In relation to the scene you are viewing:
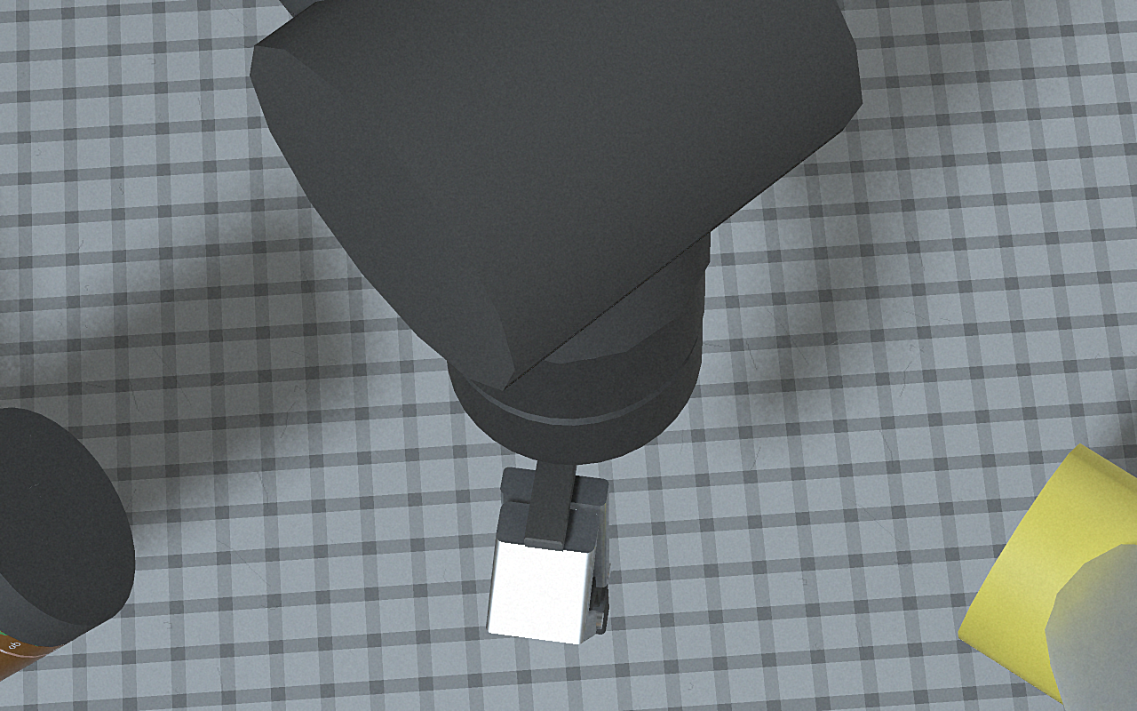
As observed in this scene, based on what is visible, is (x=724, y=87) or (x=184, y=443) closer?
(x=724, y=87)

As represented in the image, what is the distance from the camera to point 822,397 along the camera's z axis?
3.887ft

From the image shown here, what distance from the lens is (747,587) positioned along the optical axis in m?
1.157

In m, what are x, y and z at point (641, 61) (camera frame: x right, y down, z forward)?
(0.016, -0.065, 0.728)

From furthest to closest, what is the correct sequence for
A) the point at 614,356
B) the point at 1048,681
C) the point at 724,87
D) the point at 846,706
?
1. the point at 846,706
2. the point at 1048,681
3. the point at 614,356
4. the point at 724,87

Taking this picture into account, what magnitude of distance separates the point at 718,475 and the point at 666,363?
1.079 feet

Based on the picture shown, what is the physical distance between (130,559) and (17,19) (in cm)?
34.7

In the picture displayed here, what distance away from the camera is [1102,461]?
41.73 inches

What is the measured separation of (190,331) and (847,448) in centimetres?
24.0

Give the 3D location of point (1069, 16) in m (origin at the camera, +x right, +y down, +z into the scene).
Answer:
(0.189, -0.128, 1.246)

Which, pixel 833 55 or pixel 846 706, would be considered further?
pixel 846 706

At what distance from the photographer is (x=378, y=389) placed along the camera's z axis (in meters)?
1.185

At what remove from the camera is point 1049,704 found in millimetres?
1141

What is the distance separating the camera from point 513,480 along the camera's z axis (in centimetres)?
88.9

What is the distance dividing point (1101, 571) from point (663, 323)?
0.250 m

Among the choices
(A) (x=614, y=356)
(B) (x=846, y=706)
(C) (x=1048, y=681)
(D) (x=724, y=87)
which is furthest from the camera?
(B) (x=846, y=706)

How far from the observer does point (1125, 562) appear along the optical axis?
39.88 inches

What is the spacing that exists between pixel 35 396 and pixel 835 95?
0.498 meters

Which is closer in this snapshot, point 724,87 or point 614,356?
point 724,87

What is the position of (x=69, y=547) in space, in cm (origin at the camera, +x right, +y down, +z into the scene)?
(-14.2, 5.5, 94.0)

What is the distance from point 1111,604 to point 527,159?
1.093 feet

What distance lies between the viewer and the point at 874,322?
1.197 m

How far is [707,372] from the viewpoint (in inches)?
46.79
